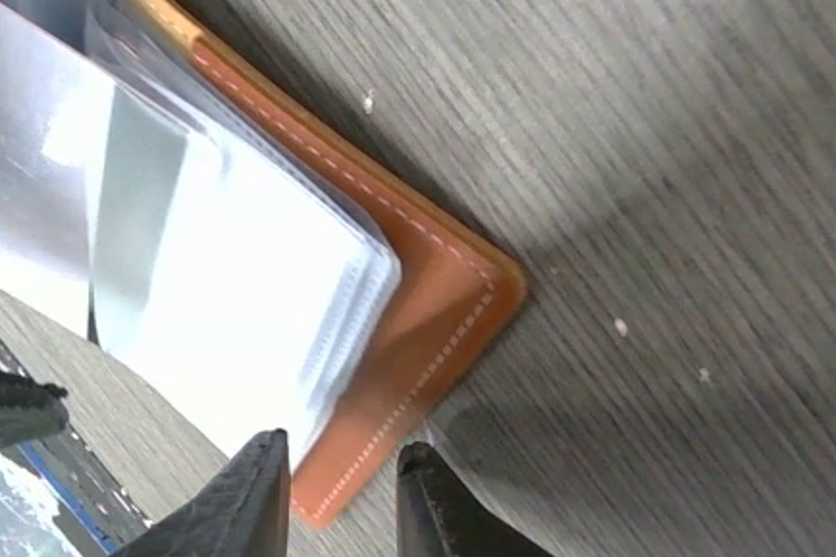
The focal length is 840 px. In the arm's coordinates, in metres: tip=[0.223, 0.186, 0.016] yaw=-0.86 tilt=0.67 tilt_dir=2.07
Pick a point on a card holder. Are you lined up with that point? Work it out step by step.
Card holder: pixel (459, 295)
Where the gripper would land if lowered straight down: (354, 439)
Offset right in the picture ~ 0.018 m
Offset up in the picture ~ 0.042 m
Picture right, in the arm's axes = (cos(yaw), sin(yaw)) = (cos(-0.86), sin(-0.86)) = (0.652, -0.758)
Picture up, in the arm's axes = (-sin(yaw), cos(yaw)) = (0.758, 0.652)
Move = offset right * picture right + offset up * picture up = 0.018 * (0.652, -0.758) + 0.042 * (0.758, 0.652) = (0.044, 0.014) m
Goal = tip + move = (0.223, 0.186) + (0.044, 0.014) = (0.267, 0.200) m
Distance to move = sqrt(0.044**2 + 0.014**2) = 0.046 m
Lined up (within 0.02 m)? 0.046 >= 0.02, so no
